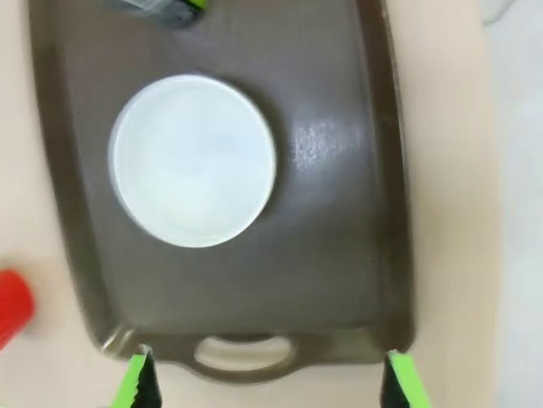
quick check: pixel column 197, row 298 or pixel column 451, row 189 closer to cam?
pixel column 451, row 189
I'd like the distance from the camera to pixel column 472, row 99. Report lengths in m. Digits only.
0.290
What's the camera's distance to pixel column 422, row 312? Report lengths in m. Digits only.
0.329
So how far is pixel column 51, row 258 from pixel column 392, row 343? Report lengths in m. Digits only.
0.329
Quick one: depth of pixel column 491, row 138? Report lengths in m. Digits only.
0.292
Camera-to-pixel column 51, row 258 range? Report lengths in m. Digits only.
0.398
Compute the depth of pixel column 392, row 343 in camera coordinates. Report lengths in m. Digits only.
0.320
